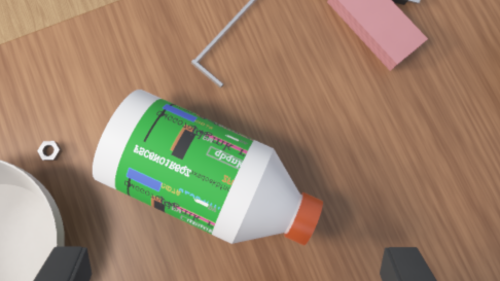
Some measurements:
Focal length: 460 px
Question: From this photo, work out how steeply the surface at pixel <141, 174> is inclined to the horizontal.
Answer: Around 31°.

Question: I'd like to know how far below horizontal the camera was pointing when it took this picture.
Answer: Around 81°.

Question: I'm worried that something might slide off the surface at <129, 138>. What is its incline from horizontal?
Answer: Around 2°.

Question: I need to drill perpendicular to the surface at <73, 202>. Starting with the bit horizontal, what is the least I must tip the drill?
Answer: Around 90°.

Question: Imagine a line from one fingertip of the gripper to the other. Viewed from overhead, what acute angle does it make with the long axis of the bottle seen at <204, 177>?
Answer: Around 24°.

